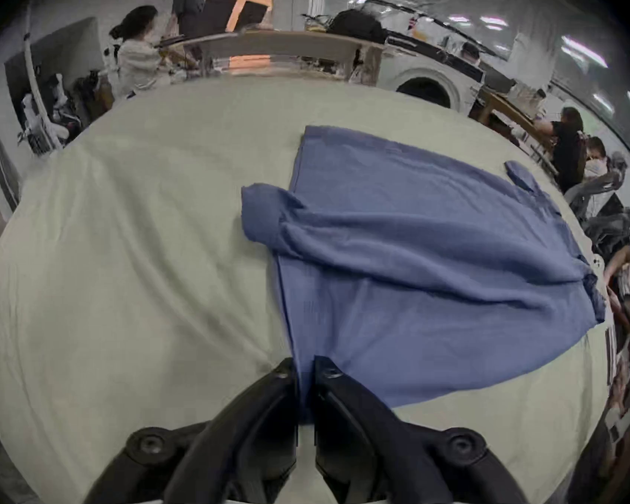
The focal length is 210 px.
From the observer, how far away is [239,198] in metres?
0.197

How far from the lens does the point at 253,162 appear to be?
0.775ft

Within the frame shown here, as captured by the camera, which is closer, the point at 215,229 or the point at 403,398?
the point at 403,398

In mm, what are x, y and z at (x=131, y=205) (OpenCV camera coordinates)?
(-210, -58, 179)

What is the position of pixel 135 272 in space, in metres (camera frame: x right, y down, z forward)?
(-0.154, 0.015, 0.138)

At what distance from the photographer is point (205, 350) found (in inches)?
4.80

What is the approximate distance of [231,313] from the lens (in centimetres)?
13.7

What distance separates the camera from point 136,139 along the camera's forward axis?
0.922 ft

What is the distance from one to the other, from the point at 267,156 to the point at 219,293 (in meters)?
0.183

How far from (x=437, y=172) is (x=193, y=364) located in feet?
1.074

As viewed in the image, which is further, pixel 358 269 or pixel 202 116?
pixel 202 116

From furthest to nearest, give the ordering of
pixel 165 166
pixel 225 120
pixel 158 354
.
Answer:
pixel 225 120 > pixel 165 166 > pixel 158 354

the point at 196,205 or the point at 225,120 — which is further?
the point at 225,120

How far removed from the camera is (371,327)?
137 millimetres

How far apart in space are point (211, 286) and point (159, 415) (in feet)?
0.356

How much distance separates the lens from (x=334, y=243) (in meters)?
0.157

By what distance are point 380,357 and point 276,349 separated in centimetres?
7.1

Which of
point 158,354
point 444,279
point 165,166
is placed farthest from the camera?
point 165,166

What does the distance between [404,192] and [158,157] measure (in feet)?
1.092

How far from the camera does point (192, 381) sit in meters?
0.110

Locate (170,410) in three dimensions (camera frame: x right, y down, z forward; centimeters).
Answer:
(-9.9, 10.9, 9.5)

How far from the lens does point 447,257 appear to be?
17.0 cm

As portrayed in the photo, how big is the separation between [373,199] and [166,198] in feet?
0.711
